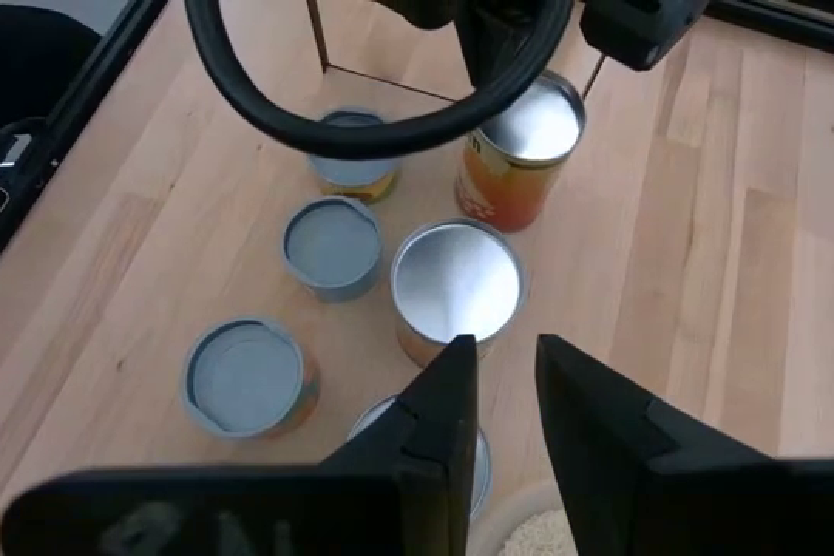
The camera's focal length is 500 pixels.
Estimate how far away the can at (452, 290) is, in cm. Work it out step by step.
Real size ~ 6.6 cm
Endpoints: (395, 301), (522, 277)
Apparent size = sqrt((522 - 395)**2 + (301 - 277)**2) = 129 px
Distance from the camera = focal length * real size / apparent size = 500 * 6.6 / 129 = 25.6 cm
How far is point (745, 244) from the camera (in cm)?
43.5
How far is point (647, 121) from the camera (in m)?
0.47
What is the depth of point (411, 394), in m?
0.07
